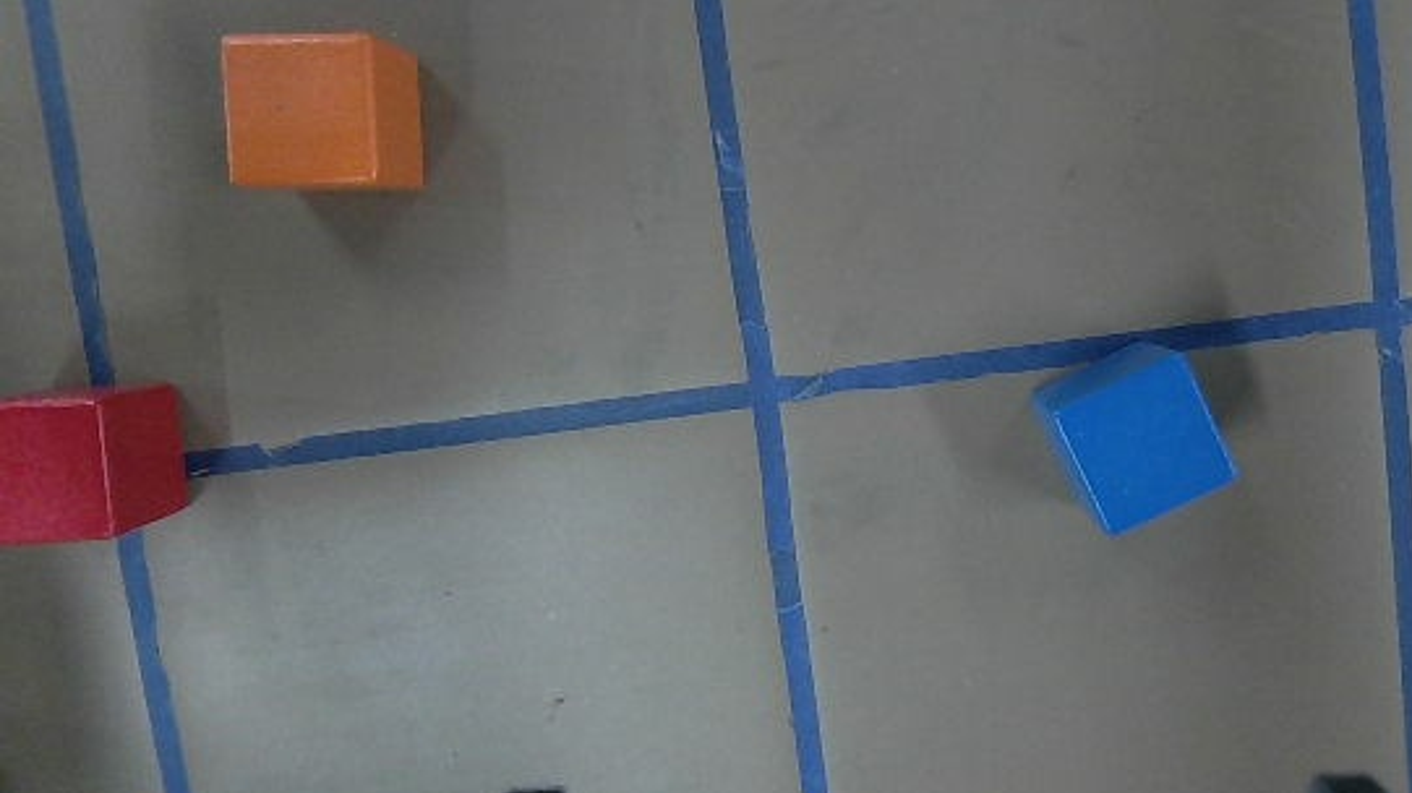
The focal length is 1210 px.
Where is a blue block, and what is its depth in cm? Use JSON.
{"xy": [1134, 431], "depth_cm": 40.8}
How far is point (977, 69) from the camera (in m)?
0.445
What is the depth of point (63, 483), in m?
0.408
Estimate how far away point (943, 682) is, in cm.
47.0
